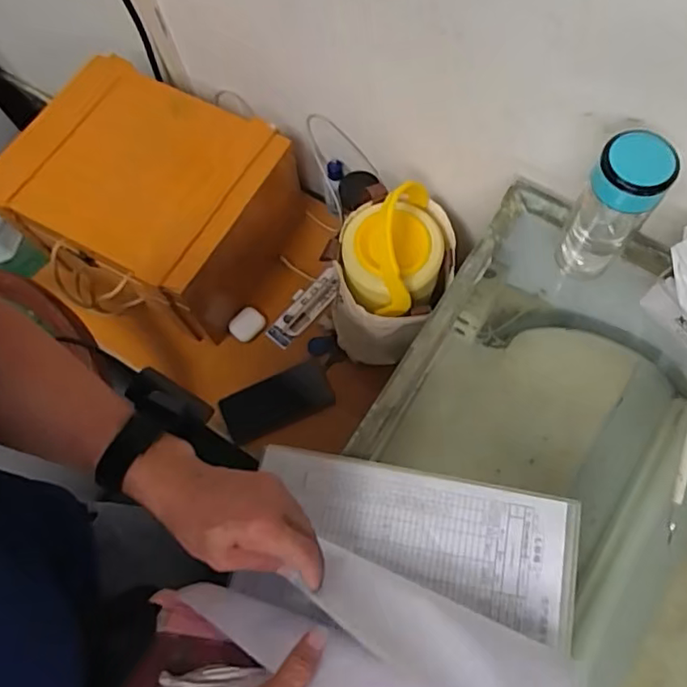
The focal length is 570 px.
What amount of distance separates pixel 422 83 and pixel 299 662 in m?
0.607

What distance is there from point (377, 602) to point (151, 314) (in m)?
0.642

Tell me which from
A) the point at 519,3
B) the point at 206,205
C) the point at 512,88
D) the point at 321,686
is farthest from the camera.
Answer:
the point at 206,205

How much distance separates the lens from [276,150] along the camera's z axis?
0.820 meters

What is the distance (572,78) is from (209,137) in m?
0.520

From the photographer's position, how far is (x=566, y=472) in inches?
28.98

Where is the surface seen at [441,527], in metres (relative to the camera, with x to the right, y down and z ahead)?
(0.092, 0.172, 0.528)

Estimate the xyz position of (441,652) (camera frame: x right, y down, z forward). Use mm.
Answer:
(75, 234, 426)

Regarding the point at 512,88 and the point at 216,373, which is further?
the point at 216,373

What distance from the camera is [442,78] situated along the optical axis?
25.10 inches

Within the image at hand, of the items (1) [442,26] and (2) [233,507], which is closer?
(2) [233,507]

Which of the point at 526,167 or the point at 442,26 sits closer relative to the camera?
the point at 442,26

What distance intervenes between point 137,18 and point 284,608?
0.870 meters

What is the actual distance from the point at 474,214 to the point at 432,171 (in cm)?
8.1

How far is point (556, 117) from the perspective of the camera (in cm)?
56.7

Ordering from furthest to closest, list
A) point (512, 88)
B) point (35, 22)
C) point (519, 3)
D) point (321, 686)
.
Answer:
1. point (35, 22)
2. point (512, 88)
3. point (519, 3)
4. point (321, 686)

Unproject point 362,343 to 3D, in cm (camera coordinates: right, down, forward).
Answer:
(3.0, 0.0, 86.9)

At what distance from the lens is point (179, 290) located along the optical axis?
0.773 metres

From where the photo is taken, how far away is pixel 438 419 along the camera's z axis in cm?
78.3

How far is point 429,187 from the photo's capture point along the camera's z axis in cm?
78.9

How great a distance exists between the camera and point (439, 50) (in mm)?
612

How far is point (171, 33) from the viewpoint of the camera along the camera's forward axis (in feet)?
2.933

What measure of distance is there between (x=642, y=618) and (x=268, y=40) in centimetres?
88.5
